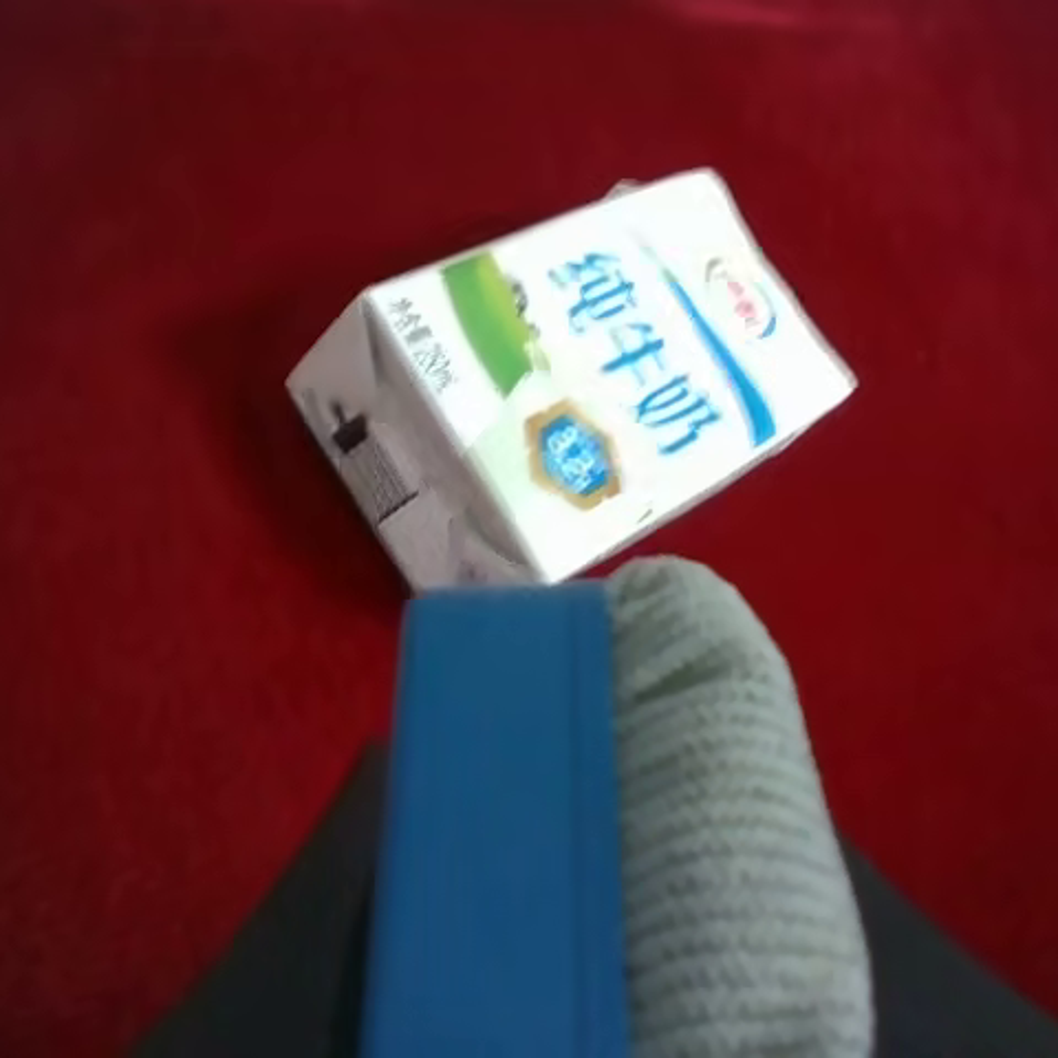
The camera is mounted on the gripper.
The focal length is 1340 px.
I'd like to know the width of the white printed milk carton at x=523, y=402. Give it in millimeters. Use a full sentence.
A gripper closing on the white printed milk carton at x=523, y=402 needs an opening of about 63 millimetres.
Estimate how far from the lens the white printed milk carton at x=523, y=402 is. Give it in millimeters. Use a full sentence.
The distance between the lens and the white printed milk carton at x=523, y=402 is 250 millimetres.
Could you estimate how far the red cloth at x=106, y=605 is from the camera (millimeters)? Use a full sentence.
The depth at the red cloth at x=106, y=605 is 239 millimetres.
